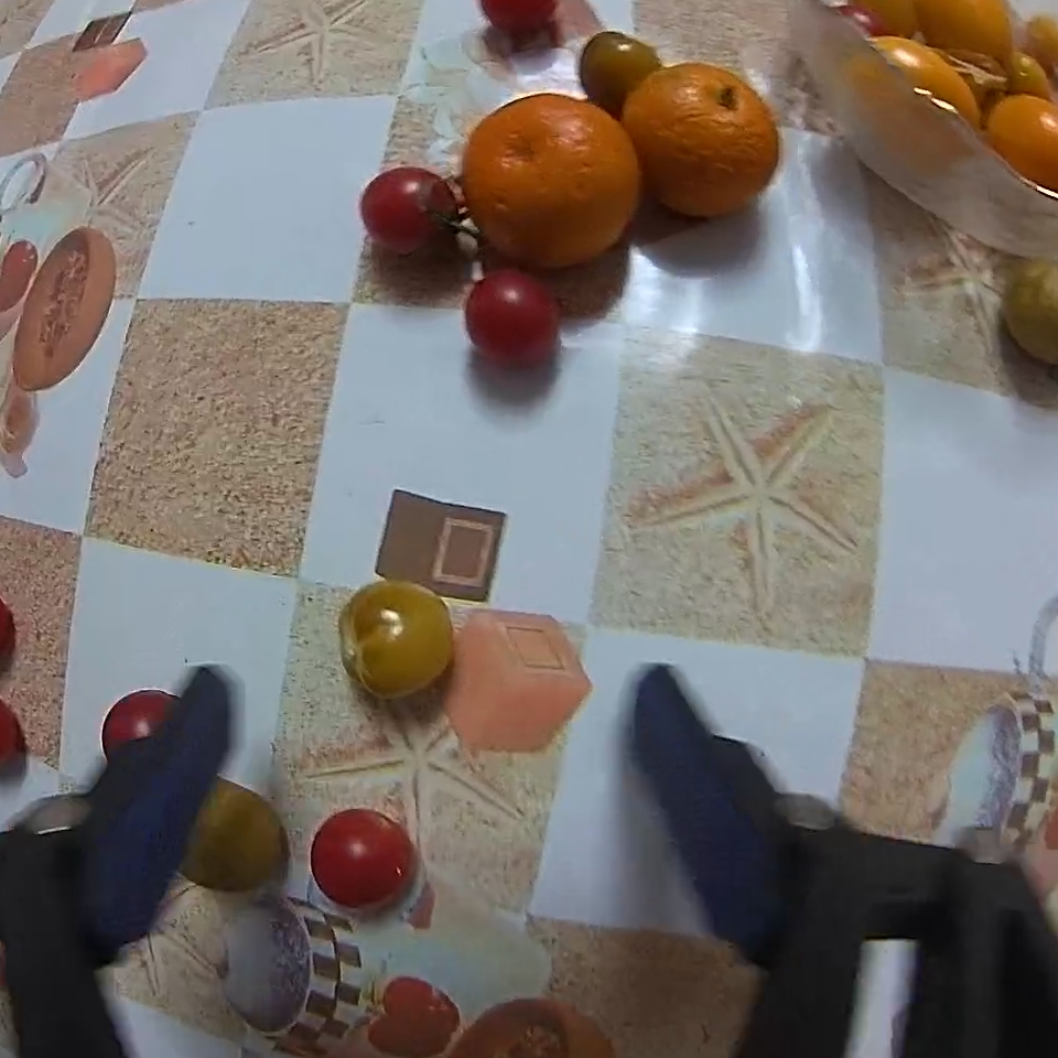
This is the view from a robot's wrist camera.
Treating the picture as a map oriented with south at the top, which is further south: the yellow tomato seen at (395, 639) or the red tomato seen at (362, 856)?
The yellow tomato.

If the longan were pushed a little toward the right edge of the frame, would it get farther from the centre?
No.

